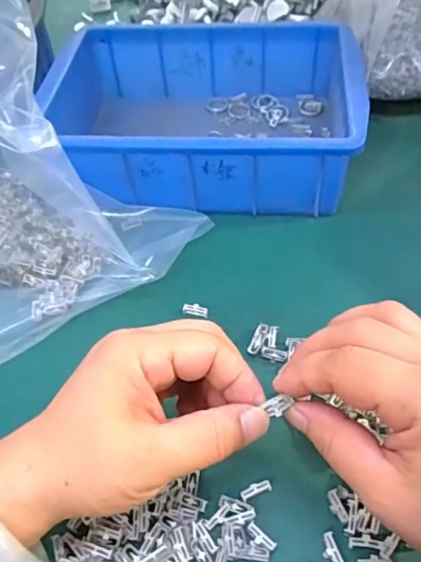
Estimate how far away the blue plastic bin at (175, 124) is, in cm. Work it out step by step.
Edge pixels: (35, 97), (368, 97)
Physical size ~ 27.6 cm
Size in the image = 368 - 35 = 333 px
Focal length ~ 500 px
Depth = focal length * physical size / size in the image = 500 * 27.6 / 333 = 41.4 cm
